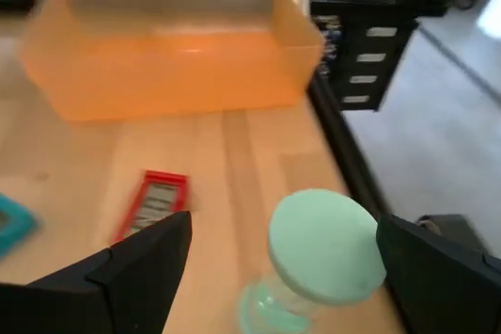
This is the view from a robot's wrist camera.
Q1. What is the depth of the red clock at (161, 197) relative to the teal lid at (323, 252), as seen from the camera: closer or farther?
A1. Farther

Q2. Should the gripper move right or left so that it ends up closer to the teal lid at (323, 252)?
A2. Right

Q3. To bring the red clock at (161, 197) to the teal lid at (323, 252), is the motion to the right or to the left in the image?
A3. Right

